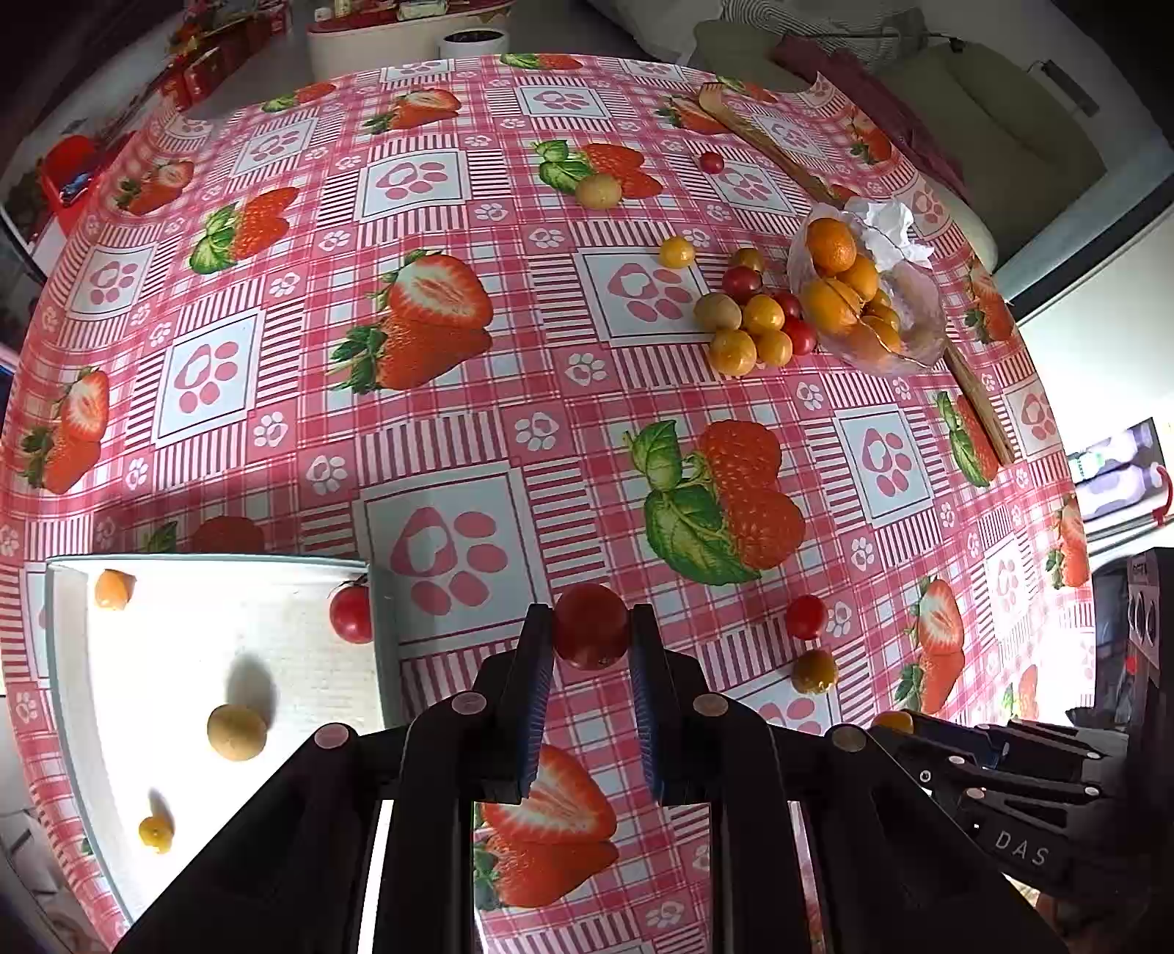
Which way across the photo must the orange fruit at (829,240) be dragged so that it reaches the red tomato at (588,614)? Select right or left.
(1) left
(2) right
(1)
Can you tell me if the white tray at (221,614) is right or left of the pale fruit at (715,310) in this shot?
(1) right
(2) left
(2)
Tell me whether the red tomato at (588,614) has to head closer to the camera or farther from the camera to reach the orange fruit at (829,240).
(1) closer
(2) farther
(2)
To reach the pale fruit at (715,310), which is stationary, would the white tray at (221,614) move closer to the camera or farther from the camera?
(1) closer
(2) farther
(2)
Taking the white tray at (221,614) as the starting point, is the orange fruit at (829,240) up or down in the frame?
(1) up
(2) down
(1)
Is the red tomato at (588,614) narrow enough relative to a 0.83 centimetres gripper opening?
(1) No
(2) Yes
(1)
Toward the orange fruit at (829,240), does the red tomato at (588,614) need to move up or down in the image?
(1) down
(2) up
(2)
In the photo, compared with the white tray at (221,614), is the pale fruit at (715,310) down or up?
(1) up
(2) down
(1)
